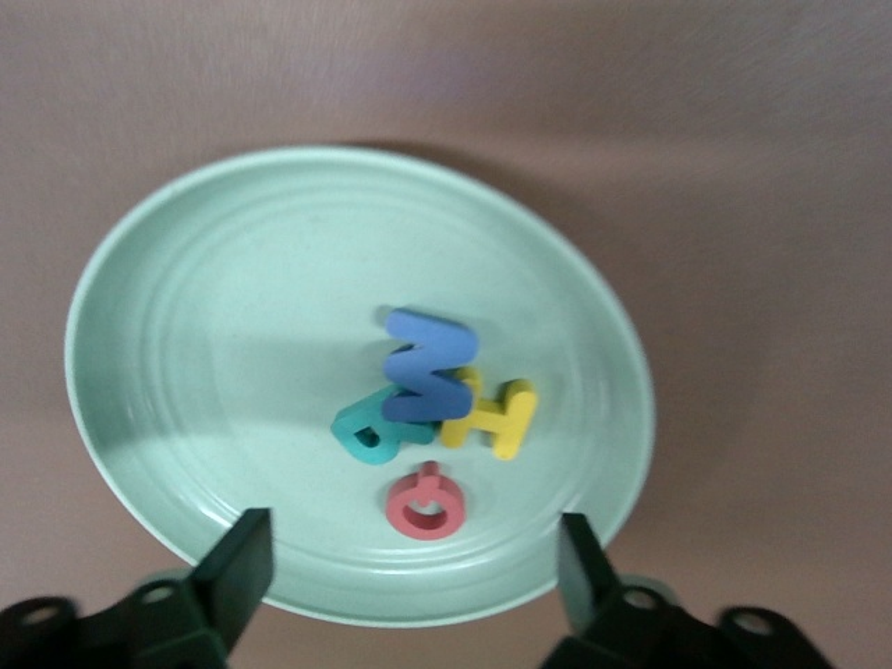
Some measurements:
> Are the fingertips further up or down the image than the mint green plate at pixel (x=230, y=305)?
Down
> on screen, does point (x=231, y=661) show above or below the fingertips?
Below
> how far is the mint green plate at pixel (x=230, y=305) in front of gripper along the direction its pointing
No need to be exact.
3 centimetres
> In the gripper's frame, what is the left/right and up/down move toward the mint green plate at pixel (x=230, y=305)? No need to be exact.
Left by 7 centimetres / up by 7 centimetres
